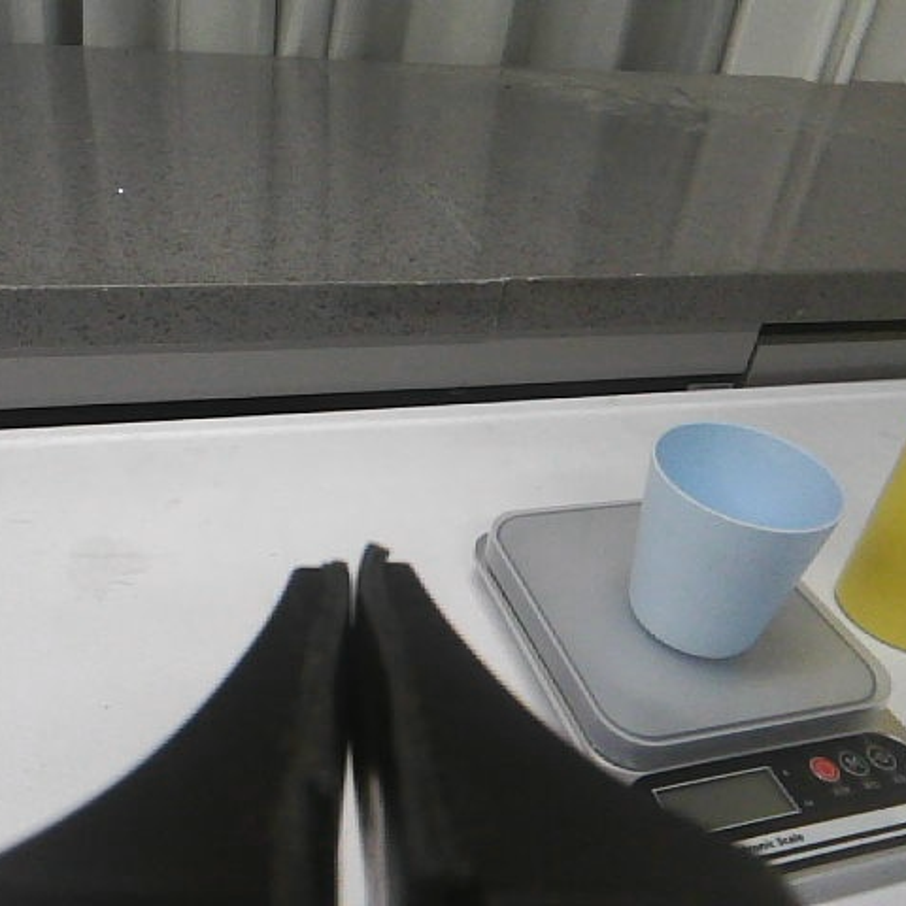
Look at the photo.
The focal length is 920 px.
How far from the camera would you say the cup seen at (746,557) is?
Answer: 36.4 centimetres.
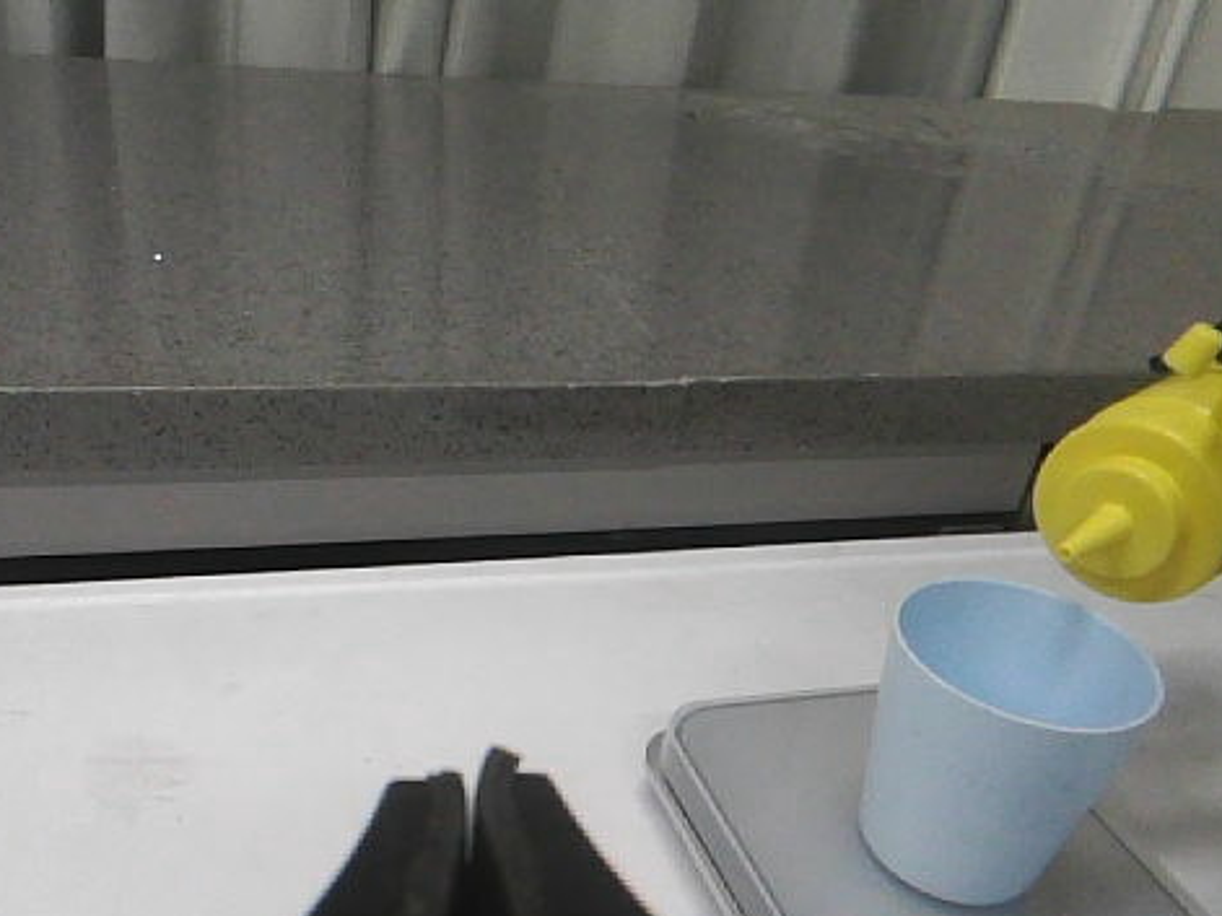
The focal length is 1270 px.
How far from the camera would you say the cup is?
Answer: 37.4 centimetres.
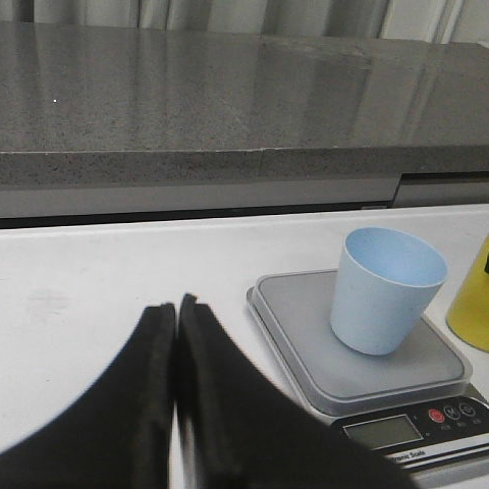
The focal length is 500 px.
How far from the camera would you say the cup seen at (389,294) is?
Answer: 36.0 centimetres.
